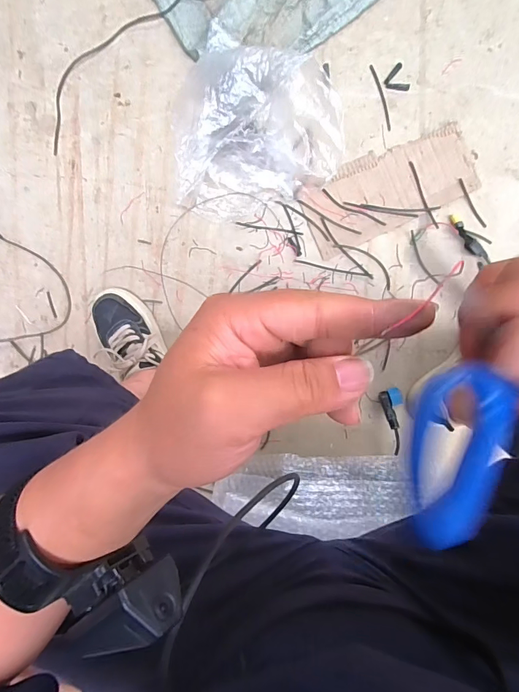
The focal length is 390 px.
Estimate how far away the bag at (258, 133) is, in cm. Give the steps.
Edges: (216, 22), (217, 217)
Physical span ≈ 31.3 cm
Span in pixels = sqrt((217 - 216)^2 + (217 - 22)^2) = 195 px
Depth = focal length * physical span / span in pixels = 390 * 31.3 / 195 = 62.6 cm
